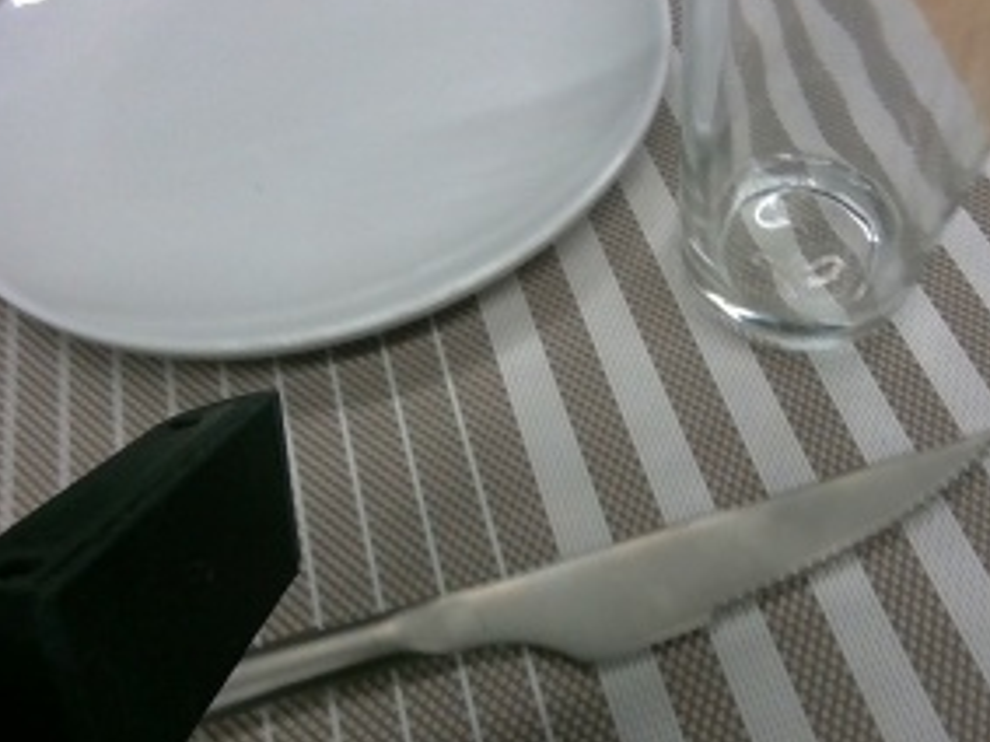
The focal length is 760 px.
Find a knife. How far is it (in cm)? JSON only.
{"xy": [624, 586], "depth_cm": 14.9}
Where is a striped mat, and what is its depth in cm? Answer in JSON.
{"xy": [907, 715], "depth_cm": 14.0}
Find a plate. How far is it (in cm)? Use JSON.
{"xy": [288, 159], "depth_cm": 20.9}
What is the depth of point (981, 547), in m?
0.154
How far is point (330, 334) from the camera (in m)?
0.166
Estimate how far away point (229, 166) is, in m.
0.209
